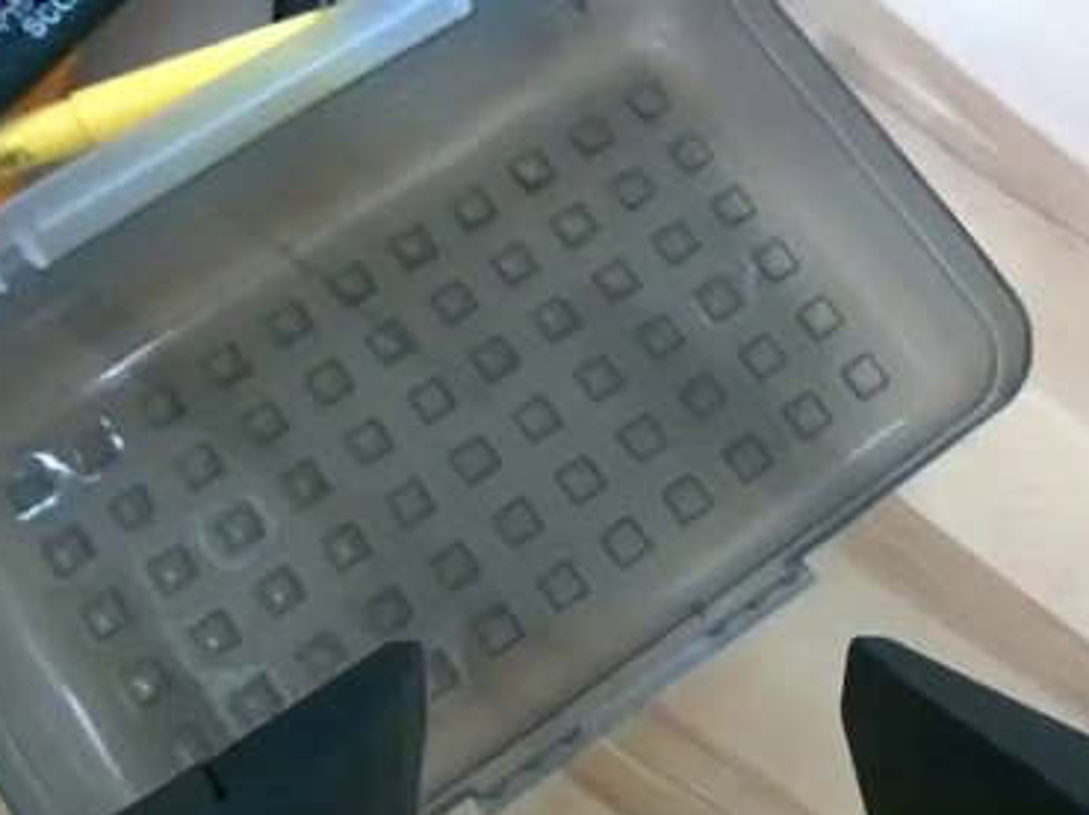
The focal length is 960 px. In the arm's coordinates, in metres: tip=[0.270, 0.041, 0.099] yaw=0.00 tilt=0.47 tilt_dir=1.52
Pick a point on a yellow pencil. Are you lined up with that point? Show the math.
Yellow pencil: pixel (45, 149)
Spot straight below the gripper: (604, 662)
Error right in the image ≈ -0.116 m
Error up in the image ≈ 0.105 m
Image right, in the arm's axes = (cos(yaw), sin(yaw)) = (cos(0.00), sin(0.00)) = (1.000, 0.000)
Image up, in the arm's axes = (-sin(yaw), cos(yaw)) = (0.000, 1.000)
Move = error right × image right + error up × image up = -0.116 × (1.000, 0.000) + 0.105 × (0.000, 1.000) = (-0.116, 0.105) m
Target = tip + move = (0.270, 0.041) + (-0.116, 0.105) = (0.154, 0.146) m
Length of the move = √((-0.116)² + 0.105²) = 0.156 m
Lined up (within 0.02 m)? 0.156 ≥ 0.02, so no
